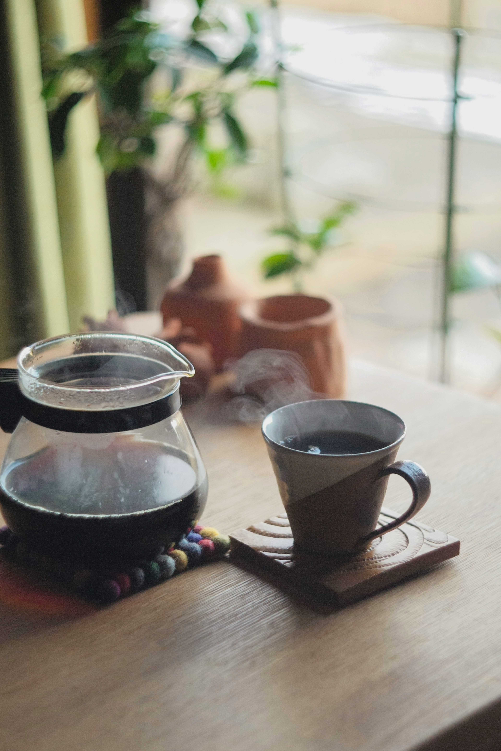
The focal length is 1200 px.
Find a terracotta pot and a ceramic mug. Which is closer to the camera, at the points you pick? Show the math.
Terracotta pot: pixel (207, 306), depth: about 95.2 cm
Ceramic mug: pixel (339, 474), depth: about 69.6 cm
Compare the depths: 69.6 < 95.2
Closer to the camera: ceramic mug
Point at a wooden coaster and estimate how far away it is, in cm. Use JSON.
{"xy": [340, 571], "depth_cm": 70.6}
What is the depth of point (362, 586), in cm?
69.8
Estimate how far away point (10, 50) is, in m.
1.175
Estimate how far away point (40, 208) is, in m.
1.243
